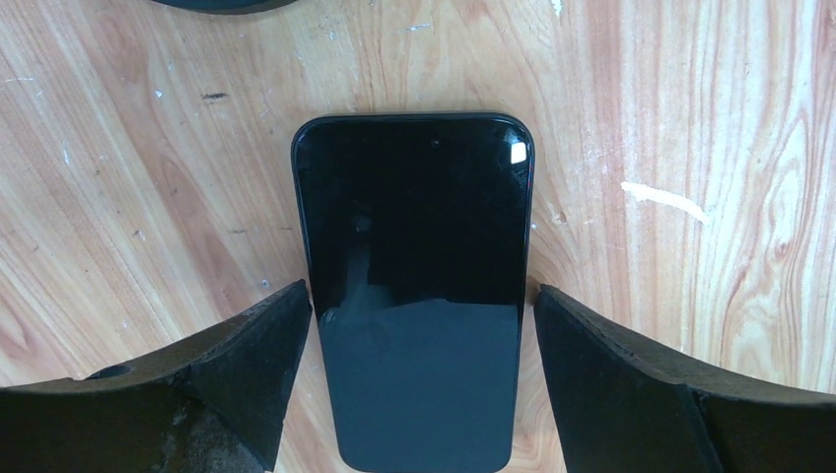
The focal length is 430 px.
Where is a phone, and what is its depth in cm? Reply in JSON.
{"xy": [413, 181], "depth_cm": 12.8}
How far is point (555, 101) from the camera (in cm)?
12.6
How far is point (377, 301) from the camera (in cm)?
14.6
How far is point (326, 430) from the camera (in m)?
0.181
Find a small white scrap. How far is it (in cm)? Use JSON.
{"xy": [640, 191], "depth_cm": 13.6}
